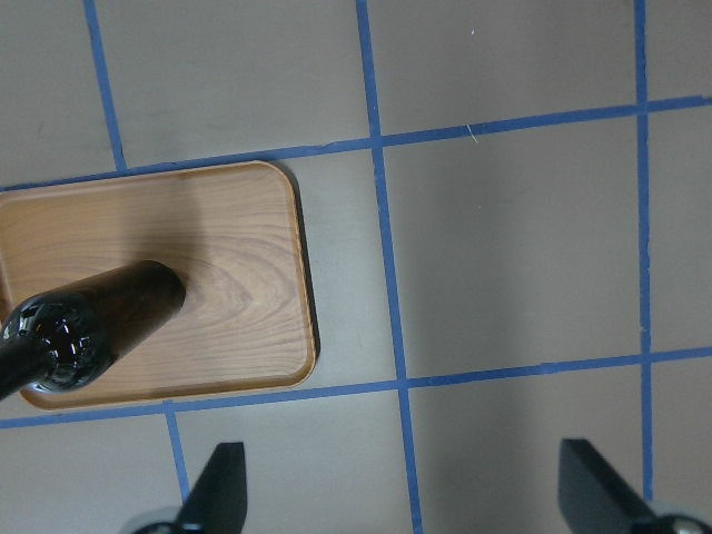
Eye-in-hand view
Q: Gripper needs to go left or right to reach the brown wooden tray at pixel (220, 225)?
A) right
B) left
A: B)
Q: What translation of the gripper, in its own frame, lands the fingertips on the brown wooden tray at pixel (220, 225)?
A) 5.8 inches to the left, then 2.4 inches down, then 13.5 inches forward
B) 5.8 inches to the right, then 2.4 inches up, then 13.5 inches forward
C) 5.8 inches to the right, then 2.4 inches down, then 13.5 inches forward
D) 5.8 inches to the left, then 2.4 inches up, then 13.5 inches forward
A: D)
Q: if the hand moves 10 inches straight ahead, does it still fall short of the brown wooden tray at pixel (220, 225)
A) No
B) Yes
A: B)
